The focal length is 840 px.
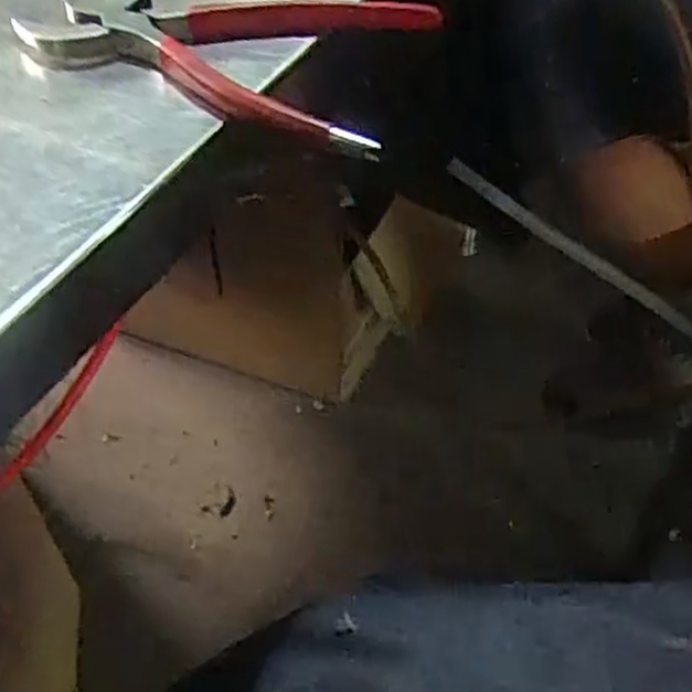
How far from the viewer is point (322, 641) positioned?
0.440 meters

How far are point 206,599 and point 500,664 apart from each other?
0.665m

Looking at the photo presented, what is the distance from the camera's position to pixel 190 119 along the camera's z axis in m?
0.361

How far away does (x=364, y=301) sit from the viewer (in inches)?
42.14

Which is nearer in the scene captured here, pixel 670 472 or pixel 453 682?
pixel 453 682

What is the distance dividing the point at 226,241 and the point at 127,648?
0.478 m

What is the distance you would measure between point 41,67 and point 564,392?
0.606m

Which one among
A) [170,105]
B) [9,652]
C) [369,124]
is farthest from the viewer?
[9,652]

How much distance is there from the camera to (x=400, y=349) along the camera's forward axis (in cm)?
110.6

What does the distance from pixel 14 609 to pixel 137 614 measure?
216mm

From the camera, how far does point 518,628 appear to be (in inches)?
16.44

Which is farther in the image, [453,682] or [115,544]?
[115,544]

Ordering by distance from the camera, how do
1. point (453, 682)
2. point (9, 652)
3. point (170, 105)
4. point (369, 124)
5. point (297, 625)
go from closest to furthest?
point (170, 105) < point (453, 682) < point (297, 625) < point (369, 124) < point (9, 652)

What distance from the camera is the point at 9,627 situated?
770mm

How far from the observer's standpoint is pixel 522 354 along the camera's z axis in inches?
40.96

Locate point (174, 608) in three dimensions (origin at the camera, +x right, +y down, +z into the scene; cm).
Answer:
(-20.2, 31.0, 100.0)

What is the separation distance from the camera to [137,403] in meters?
1.172

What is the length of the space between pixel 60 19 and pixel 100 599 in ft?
2.455

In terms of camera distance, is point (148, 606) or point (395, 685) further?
point (148, 606)

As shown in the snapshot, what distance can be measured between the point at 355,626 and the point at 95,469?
766 millimetres

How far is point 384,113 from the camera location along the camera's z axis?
0.618 meters

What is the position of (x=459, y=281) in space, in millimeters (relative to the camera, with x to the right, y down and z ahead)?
(128, -72, 940)

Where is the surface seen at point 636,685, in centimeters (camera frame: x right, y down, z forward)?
(13.1, 15.3, 38.1)
